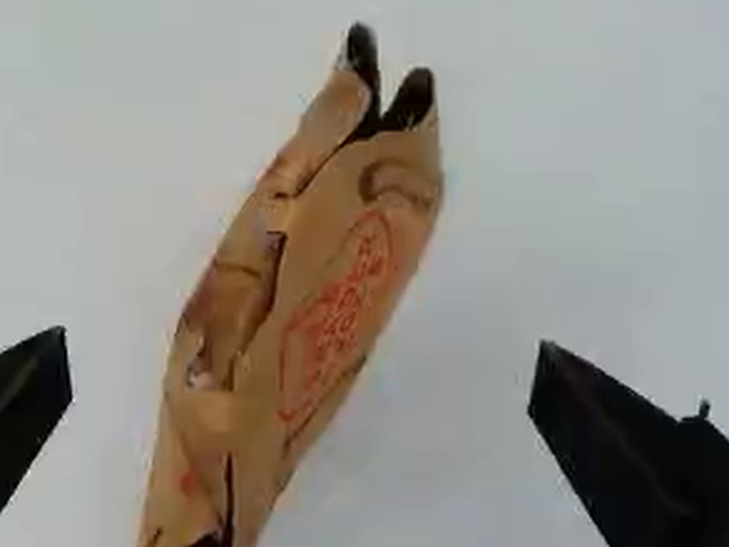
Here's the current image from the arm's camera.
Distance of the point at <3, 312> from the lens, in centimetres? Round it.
Maybe 62 centimetres.

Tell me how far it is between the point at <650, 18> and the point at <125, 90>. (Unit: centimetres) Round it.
Best guess: 60 centimetres.

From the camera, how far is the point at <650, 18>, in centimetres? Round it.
The point at <650, 18> sits about 69 centimetres away.

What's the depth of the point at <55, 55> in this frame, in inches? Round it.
It's 24 inches away.

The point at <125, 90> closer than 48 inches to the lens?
yes

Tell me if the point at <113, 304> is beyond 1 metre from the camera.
no

